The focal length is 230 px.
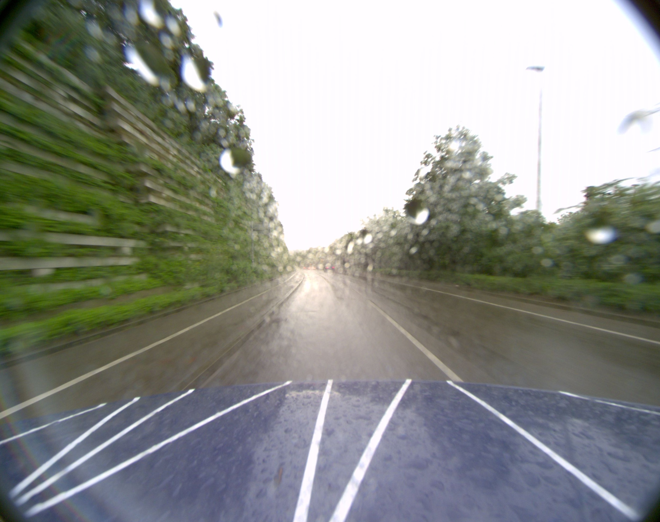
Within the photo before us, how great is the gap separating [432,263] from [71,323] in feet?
61.3

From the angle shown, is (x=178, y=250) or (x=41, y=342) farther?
(x=178, y=250)

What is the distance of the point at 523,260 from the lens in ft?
29.7

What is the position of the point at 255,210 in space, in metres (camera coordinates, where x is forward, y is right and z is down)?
(35.58, -11.59, -8.09)

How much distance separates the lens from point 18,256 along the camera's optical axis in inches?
189

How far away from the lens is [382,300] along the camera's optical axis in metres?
9.41

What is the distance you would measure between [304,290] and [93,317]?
30.6ft

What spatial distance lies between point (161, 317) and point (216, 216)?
385 inches

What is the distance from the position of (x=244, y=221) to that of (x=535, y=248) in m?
21.1

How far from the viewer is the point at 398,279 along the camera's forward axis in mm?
18210

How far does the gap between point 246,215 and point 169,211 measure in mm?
14612

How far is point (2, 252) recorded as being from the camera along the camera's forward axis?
469 cm

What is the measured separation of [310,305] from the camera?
9201 millimetres

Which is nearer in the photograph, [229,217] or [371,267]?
[229,217]

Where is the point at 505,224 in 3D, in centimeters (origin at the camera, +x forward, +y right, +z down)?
(1179, 889, -200)

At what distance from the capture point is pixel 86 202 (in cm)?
636

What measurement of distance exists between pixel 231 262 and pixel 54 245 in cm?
937

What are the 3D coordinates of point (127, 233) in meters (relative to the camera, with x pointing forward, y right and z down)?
(7.60, -6.69, -0.99)

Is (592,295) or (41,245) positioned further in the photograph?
(592,295)

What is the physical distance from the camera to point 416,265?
18359 mm

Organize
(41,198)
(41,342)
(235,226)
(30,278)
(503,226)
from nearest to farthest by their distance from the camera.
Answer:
(41,342), (30,278), (41,198), (503,226), (235,226)

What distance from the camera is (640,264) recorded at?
6.00m

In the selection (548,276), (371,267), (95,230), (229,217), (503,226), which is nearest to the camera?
(95,230)
